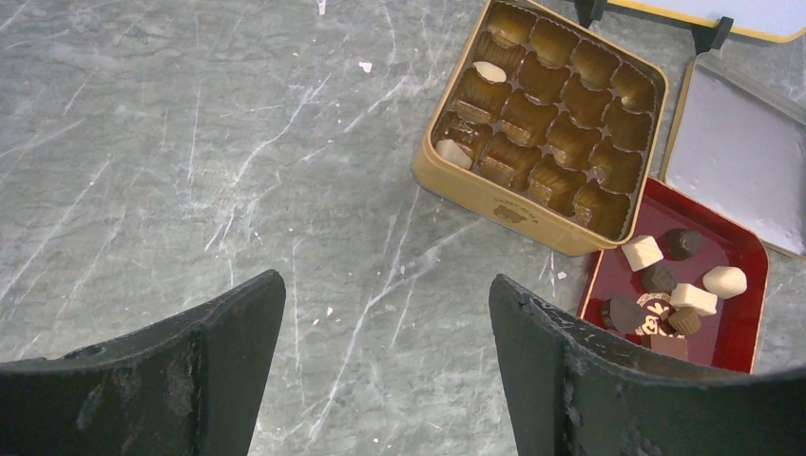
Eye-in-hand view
The chocolate at pixel (x=696, y=298) is fixed in place; which horizontal direction should the gold tin at pixel (x=494, y=195) be shifted to reach it?
Answer: Right
Should the red tray at pixel (x=737, y=337) go down or up in the frame in order to reach the gold tin at pixel (x=494, y=195)?
Answer: Up
To come in line with the gripper, should the red tray at pixel (x=737, y=337) be moved right or left in this photo?
Answer: Left
